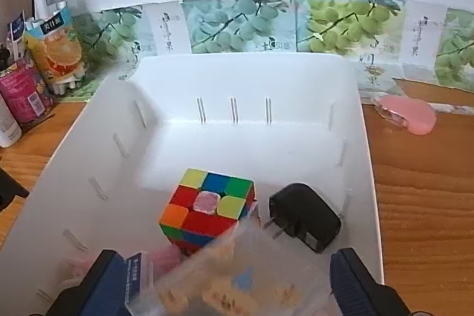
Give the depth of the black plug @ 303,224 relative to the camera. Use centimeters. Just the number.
25.3

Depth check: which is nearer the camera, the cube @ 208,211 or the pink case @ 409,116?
cube

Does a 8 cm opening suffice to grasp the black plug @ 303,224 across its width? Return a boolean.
True

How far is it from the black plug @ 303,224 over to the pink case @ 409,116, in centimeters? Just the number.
19.5

